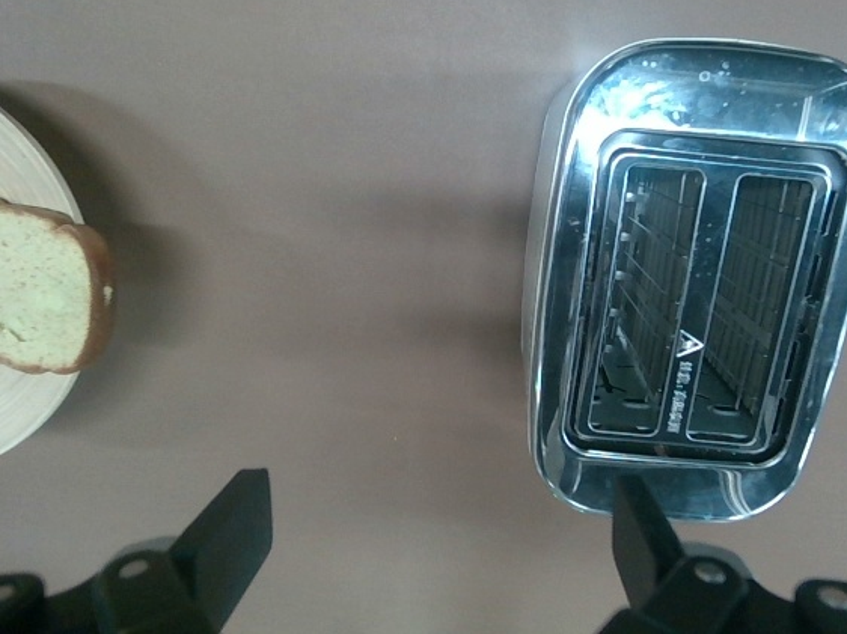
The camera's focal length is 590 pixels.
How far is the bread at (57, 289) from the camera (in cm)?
45.3
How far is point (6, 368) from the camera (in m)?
0.48
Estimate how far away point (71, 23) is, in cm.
43.4
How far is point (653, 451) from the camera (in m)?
0.31
